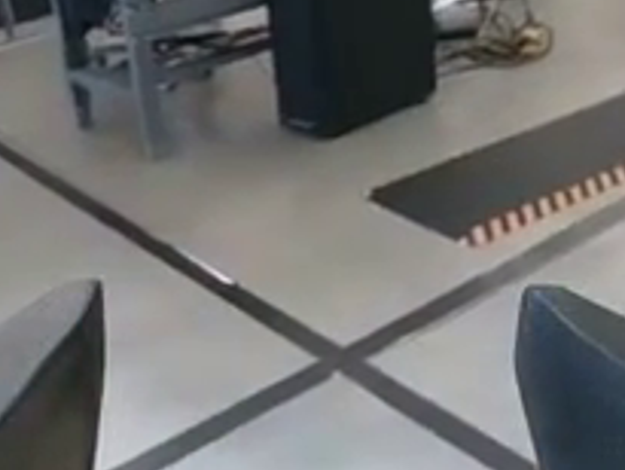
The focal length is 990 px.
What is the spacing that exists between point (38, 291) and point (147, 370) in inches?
22.21

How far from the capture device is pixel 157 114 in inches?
140.04

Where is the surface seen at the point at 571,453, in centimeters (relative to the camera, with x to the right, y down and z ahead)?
(2.4, 2.0, 9.7)

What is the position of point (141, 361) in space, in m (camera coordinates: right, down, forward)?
(-0.402, 0.292, 2.310)

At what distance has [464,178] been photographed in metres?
3.06

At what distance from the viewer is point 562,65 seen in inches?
153.64

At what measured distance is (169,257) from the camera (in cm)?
277.8

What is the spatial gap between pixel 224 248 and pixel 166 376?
2.042 ft

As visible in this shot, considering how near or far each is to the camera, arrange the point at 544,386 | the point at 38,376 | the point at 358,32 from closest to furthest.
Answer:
the point at 38,376, the point at 544,386, the point at 358,32

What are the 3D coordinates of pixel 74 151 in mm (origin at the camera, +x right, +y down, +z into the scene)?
(-883, -312, 3594)

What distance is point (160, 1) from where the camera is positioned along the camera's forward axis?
11.758 ft

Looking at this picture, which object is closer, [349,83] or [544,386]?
[544,386]

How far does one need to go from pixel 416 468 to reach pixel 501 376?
1.097 feet

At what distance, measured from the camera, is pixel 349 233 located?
110.68 inches

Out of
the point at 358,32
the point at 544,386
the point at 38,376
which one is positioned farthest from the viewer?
the point at 358,32

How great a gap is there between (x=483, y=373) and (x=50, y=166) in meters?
1.94

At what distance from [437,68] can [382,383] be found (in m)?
2.09

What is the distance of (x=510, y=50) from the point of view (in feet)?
13.20

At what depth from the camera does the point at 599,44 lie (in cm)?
408.7

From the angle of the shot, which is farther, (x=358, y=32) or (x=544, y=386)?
(x=358, y=32)

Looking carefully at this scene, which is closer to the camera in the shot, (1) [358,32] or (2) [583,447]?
(2) [583,447]

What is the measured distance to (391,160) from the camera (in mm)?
3266

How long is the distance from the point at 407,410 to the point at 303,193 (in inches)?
45.12
